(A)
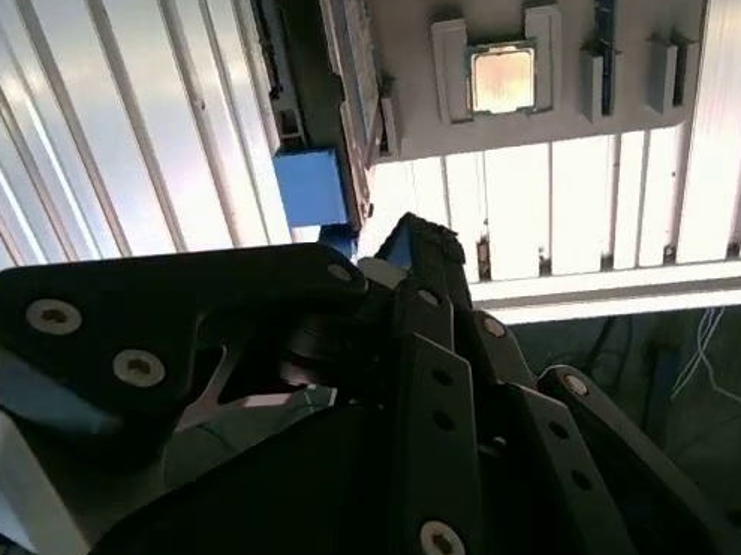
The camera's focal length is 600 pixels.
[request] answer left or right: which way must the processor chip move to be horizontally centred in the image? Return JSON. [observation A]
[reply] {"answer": "left"}
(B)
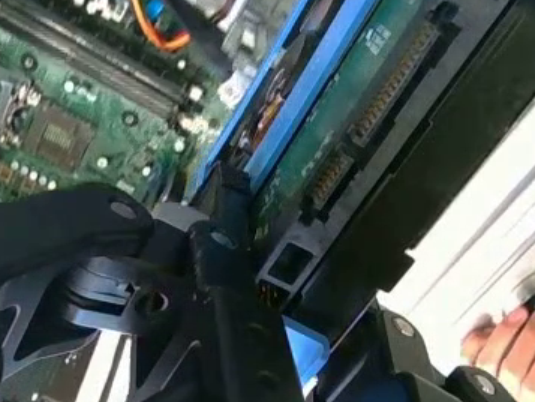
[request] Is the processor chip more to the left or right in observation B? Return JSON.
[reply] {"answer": "left"}
